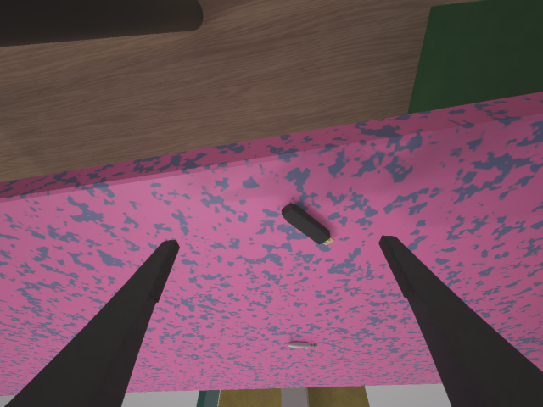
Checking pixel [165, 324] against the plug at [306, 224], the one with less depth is the plug at [306, 224].
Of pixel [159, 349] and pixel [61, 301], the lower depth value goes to pixel [61, 301].
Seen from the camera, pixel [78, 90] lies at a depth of 83.7 cm.
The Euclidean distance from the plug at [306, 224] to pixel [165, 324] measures 23.7 cm.
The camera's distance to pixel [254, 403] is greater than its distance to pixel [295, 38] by 55.3 cm.
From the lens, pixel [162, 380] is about 44.8 cm away.
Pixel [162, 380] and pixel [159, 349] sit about 20.3 cm from each other.
